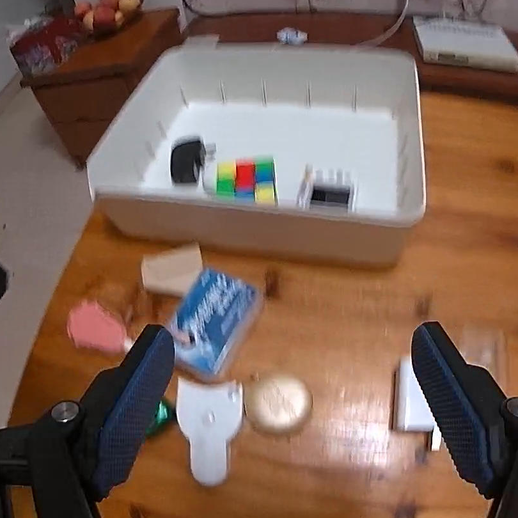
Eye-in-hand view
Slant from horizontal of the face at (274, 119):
3 degrees
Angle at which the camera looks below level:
58 degrees
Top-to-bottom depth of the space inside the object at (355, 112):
8 centimeters
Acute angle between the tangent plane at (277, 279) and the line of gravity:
90 degrees
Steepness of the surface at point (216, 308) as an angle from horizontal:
0 degrees
